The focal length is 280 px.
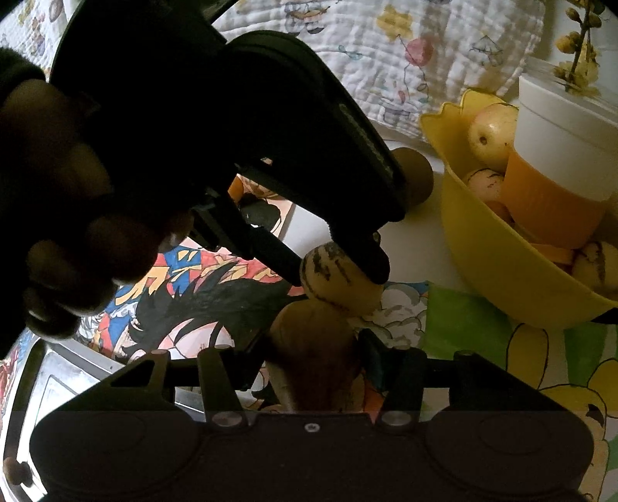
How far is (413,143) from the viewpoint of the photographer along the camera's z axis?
0.864 feet

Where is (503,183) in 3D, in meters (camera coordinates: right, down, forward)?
(0.134, -0.058, 0.163)

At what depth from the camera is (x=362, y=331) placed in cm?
12.7

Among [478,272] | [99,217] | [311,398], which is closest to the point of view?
[99,217]

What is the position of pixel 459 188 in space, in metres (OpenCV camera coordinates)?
(0.076, -0.040, 0.130)

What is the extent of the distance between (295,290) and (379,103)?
0.176m

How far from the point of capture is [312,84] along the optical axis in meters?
0.067

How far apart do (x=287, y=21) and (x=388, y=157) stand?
193 mm

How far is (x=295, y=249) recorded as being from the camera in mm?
239

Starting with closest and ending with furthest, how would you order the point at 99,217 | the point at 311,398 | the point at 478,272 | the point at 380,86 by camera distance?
the point at 99,217, the point at 311,398, the point at 478,272, the point at 380,86

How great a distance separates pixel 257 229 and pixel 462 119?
180 millimetres

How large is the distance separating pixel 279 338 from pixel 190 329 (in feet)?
0.354

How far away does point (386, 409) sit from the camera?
0.061 meters

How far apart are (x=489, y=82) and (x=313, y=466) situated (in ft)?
0.918

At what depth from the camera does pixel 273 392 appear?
17.0 centimetres

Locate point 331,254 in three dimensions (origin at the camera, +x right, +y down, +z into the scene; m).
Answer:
(0.012, -0.007, 0.170)

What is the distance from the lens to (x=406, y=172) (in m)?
0.224

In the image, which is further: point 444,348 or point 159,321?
point 159,321

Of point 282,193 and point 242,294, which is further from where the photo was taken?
point 242,294

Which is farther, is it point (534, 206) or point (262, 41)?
point (534, 206)

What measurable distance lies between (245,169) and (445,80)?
19.5cm

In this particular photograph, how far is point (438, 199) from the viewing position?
0.251 meters

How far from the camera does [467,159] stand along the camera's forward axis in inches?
7.59
